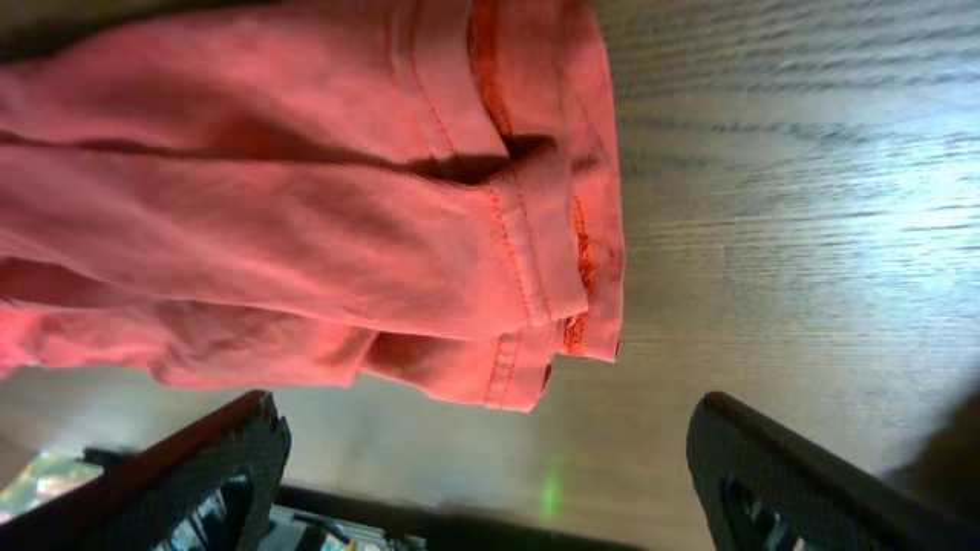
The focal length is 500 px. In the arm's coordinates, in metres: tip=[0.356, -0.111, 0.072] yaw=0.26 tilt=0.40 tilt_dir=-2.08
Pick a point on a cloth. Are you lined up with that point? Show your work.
Cloth: pixel (311, 175)
Spot straight below the gripper: (548, 260)
Offset right in the picture ≈ -0.074 m
Offset up in the picture ≈ 0.013 m
Picture right, in the arm's axes = (cos(yaw), sin(yaw)) = (cos(0.26), sin(0.26)) = (0.966, 0.257)
Picture up, in the arm's axes = (-sin(yaw), cos(yaw)) = (-0.257, 0.966)
Move = offset right · picture right + offset up · picture up = -0.074 · (0.966, 0.257) + 0.013 · (-0.257, 0.966) = (-0.075, -0.006) m
Target = tip + move = (0.356, -0.111) + (-0.075, -0.006) = (0.281, -0.117) m
Distance to move = √((-0.075)² + (-0.006)²) = 0.075 m
Lined up (within 0.02 m)? 0.075 ≥ 0.02, so no
